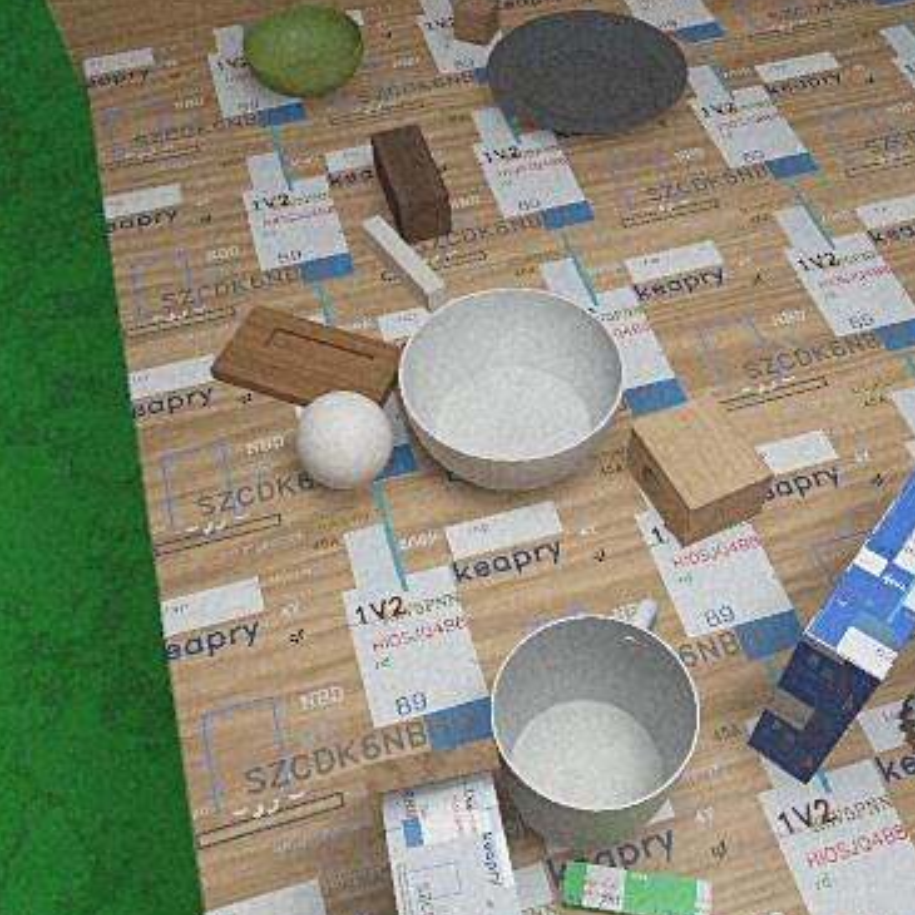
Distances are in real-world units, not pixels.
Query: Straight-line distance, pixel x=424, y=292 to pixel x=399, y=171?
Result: 4.0 inches.
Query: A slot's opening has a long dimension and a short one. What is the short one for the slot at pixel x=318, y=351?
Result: 0.7 inches.
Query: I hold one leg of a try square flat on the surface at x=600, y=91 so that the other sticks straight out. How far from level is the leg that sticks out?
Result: 90°.
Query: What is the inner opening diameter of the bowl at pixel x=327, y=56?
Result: 3.6 inches.
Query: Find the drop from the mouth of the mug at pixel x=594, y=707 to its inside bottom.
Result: 3.3 inches.
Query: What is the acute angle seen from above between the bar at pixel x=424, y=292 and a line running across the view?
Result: 56°.
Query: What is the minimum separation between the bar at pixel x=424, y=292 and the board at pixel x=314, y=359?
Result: 1.6 inches.
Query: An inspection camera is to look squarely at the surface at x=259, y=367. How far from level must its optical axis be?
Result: 89°.
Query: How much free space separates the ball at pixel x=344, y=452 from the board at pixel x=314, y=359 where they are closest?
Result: 0.4 inches.
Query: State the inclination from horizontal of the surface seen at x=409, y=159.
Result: 0°.
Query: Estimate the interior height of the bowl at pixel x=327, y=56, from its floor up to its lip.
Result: 1.2 inches.
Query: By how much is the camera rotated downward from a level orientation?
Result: 53°.
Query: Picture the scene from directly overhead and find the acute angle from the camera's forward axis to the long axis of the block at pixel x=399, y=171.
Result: 12°.
